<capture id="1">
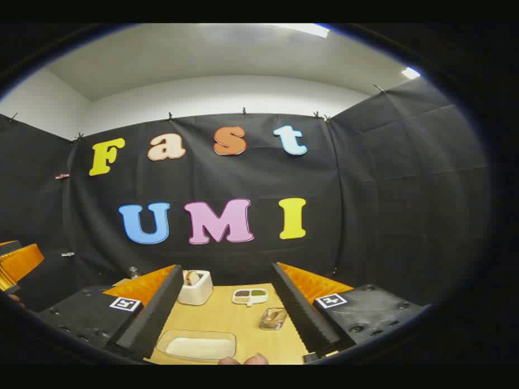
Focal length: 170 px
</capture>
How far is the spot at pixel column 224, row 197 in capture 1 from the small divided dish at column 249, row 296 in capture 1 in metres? Estimated: 0.612 m.
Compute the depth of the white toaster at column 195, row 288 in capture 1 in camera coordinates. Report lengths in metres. Close to 0.574 m.
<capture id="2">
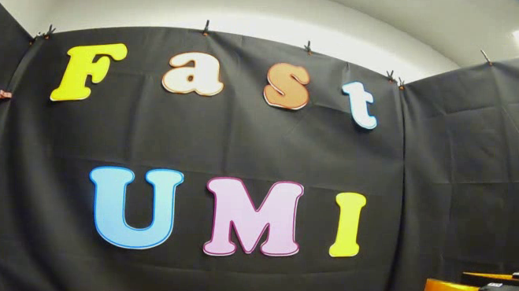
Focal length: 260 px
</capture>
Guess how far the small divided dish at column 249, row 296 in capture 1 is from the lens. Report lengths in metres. 0.708 m from the camera.
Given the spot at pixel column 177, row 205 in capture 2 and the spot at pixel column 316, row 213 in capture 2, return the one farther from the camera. I'd go with the spot at pixel column 316, row 213 in capture 2.
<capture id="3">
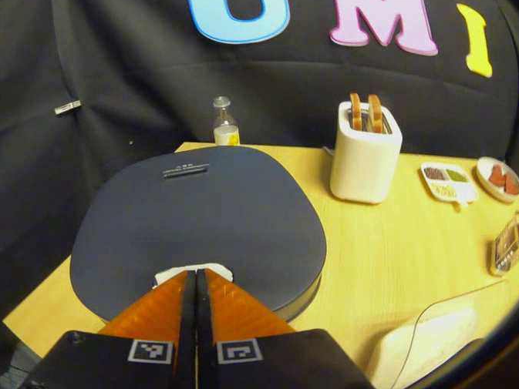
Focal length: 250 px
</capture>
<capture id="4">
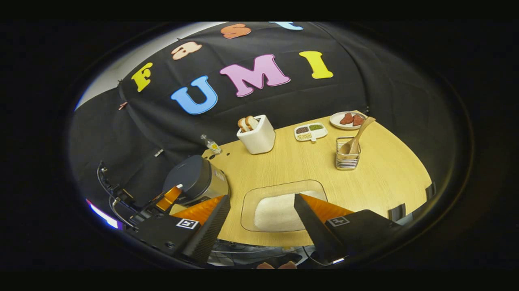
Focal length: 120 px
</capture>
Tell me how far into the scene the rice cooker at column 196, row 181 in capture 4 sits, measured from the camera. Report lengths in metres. Roughly 0.350 m.
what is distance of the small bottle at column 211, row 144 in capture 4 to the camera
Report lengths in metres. Close to 0.788 m.
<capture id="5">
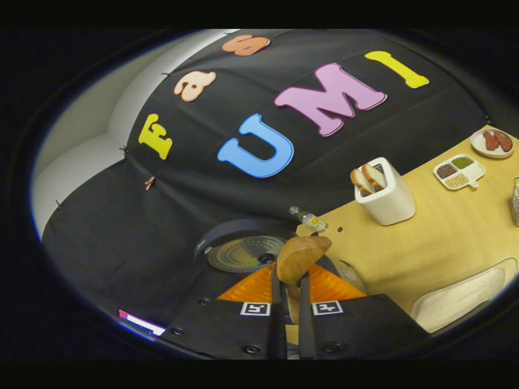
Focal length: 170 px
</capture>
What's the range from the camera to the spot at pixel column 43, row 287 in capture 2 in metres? It's roughly 0.518 m from the lens.
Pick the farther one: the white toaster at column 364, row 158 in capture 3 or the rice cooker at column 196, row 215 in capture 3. Looks like the white toaster.
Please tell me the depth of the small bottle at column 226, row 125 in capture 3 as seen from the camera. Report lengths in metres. I'd say 0.565 m.
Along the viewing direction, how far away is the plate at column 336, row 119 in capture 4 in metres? About 0.568 m.
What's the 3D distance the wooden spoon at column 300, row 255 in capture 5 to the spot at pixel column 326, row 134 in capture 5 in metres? The distance is about 0.610 m.
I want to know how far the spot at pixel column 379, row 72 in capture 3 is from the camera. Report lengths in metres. Depth: 0.574 m.
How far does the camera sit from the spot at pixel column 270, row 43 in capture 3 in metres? 0.564 m.
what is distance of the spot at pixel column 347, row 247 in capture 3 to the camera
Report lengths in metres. Looks like 0.399 m.
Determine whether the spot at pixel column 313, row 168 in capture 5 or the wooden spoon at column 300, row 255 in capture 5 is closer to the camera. The wooden spoon at column 300, row 255 in capture 5.
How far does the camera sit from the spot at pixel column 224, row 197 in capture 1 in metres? The camera is 0.879 m from the spot at pixel column 224, row 197 in capture 1.
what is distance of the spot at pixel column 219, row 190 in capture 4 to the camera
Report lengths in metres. Roughly 0.428 m from the viewpoint.
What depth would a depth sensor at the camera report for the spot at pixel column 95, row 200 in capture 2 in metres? Around 0.714 m.
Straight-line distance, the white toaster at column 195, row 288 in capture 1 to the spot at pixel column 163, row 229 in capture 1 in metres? It comes to 0.436 m.
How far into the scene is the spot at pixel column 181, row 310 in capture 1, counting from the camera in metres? It's about 0.532 m away.
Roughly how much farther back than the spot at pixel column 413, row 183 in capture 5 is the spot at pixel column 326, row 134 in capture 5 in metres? I'd say 0.199 m.
